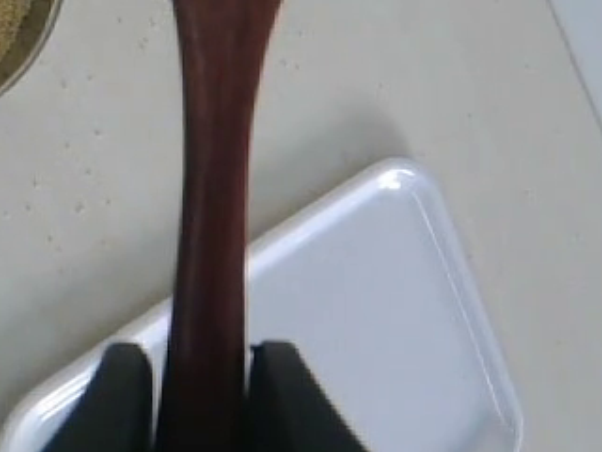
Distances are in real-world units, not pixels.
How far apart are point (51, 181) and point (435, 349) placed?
0.237m

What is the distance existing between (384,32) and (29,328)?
0.770 feet

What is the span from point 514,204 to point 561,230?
0.043 m

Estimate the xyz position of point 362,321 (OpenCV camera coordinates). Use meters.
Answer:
(0.031, 0.049, 0.487)

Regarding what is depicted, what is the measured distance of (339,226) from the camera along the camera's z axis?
474 millimetres

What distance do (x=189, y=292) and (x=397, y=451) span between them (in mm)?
426

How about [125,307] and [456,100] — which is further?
[456,100]

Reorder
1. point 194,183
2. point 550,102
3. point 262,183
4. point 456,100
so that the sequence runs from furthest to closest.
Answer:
point 550,102
point 456,100
point 262,183
point 194,183

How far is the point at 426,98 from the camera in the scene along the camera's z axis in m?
0.503

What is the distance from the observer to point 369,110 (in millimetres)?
481

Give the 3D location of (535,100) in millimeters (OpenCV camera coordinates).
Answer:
(134, -73, 551)

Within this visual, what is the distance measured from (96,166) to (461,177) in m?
0.217

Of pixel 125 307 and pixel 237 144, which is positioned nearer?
pixel 237 144

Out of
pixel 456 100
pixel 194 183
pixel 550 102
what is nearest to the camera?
pixel 194 183

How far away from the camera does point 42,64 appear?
377 millimetres

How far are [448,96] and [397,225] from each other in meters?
0.077

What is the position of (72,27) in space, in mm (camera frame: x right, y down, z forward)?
(-97, -84, 383)

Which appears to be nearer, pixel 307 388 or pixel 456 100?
pixel 307 388

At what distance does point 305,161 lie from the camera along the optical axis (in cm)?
46.0

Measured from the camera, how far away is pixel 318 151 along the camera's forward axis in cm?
46.4

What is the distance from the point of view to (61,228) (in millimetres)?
388

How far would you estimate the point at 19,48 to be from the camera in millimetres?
314

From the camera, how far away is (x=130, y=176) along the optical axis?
15.96 inches
